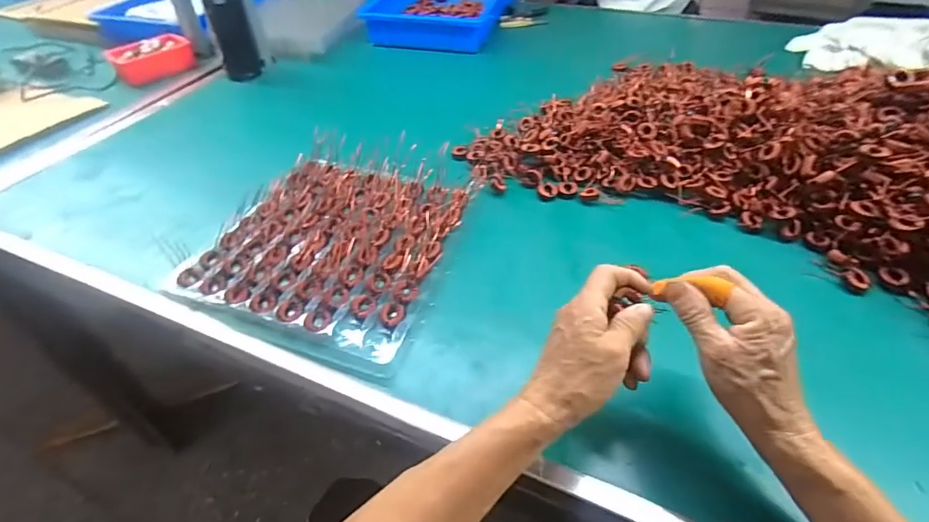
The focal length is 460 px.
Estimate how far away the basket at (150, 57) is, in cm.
98.2
